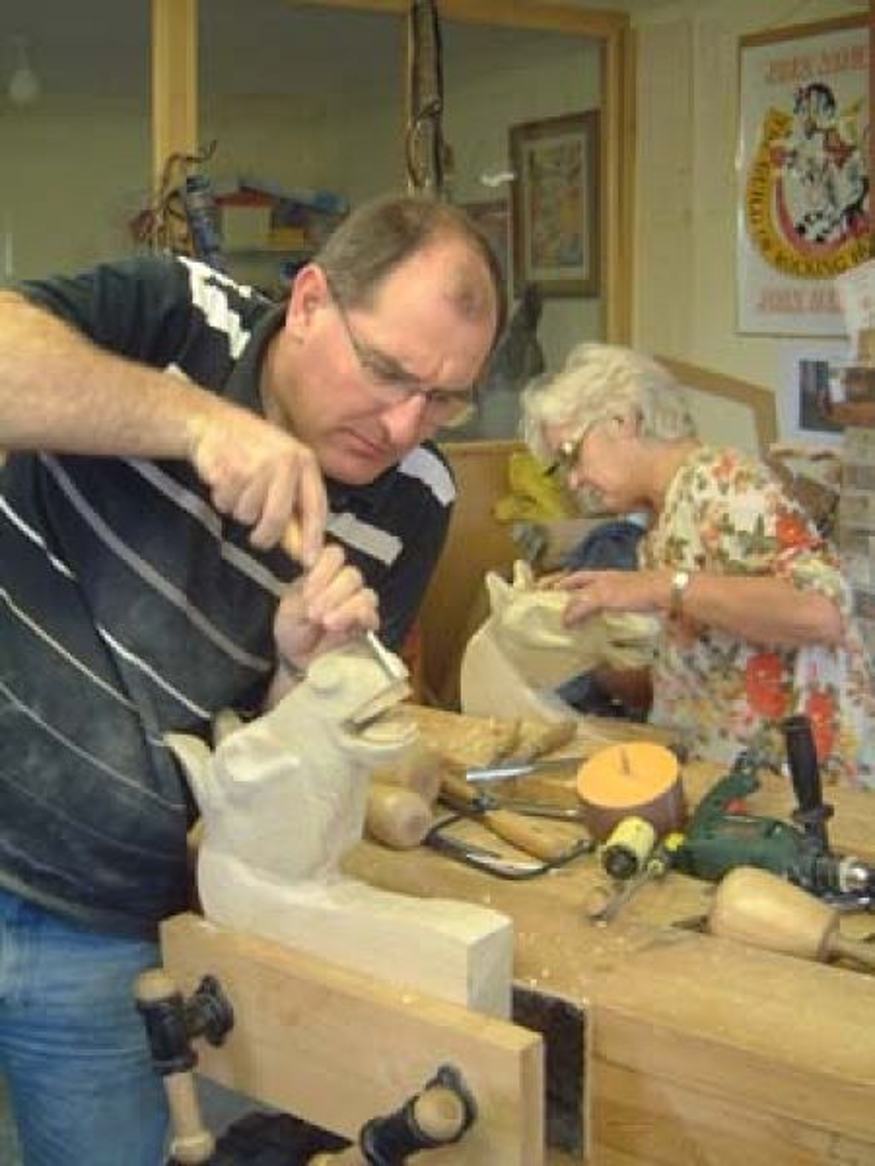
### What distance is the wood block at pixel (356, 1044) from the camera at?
Somewhere near 1.951 meters.

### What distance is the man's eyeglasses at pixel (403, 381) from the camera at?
Somewhere near 2.157 meters.

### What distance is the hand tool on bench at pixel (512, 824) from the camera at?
Somewhere near 2.387 meters.

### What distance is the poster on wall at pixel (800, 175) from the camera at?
Somewhere near 4.682 meters.

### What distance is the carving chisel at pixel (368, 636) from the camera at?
Somewhere near 2.014 meters.

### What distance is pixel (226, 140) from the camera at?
Somewhere near 4.744 meters.

